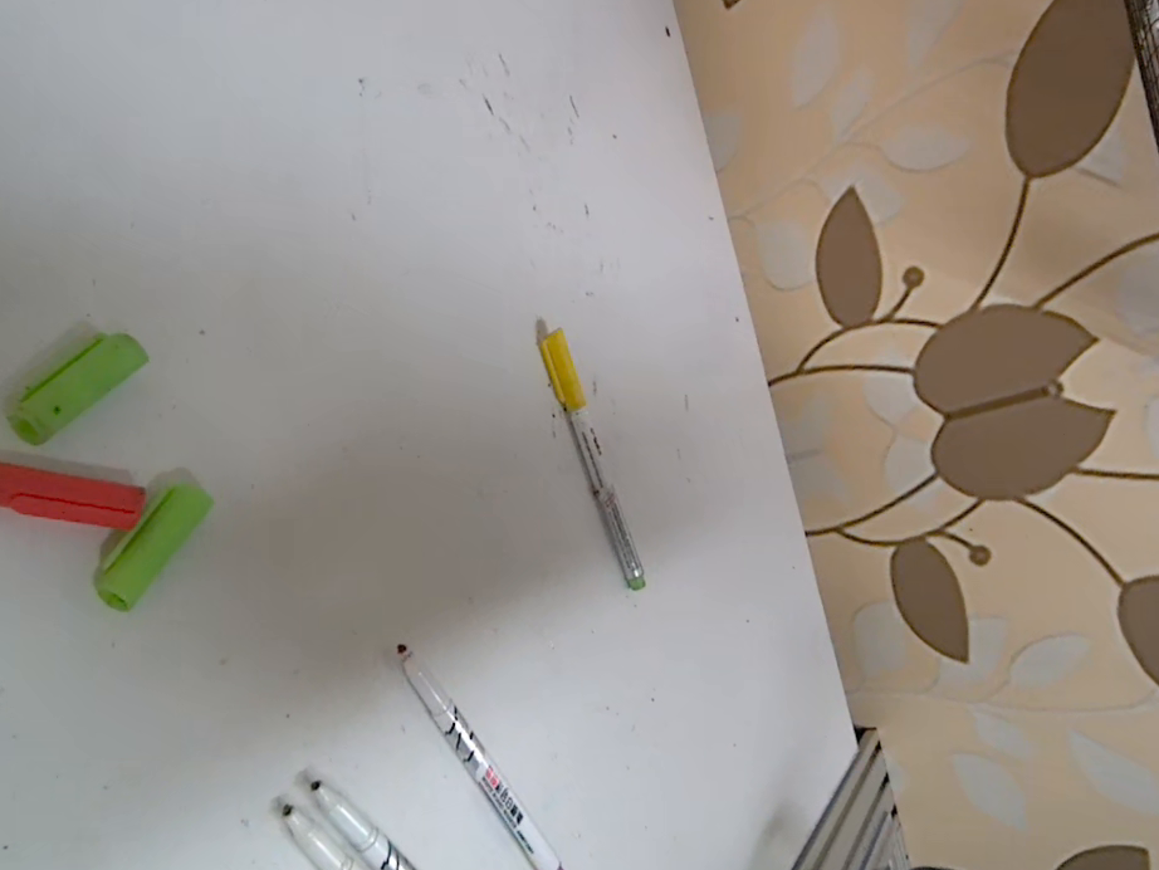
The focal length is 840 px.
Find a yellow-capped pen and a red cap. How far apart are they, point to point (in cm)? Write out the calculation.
Yellow-capped pen: pixel (553, 338), depth ≈ 43.8 cm
Red cap: pixel (50, 495), depth ≈ 22.7 cm
Difference in the image plane ≈ 15.2 cm
Depth difference = 43.8 - 22.7 = 21.1 cm
Straight-line distance = √(difference in the image plane² + depth difference²) = √(15.2² + 21.1²) = 26.0 cm
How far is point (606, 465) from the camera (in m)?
0.47
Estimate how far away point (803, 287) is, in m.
0.75
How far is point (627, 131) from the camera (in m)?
0.58
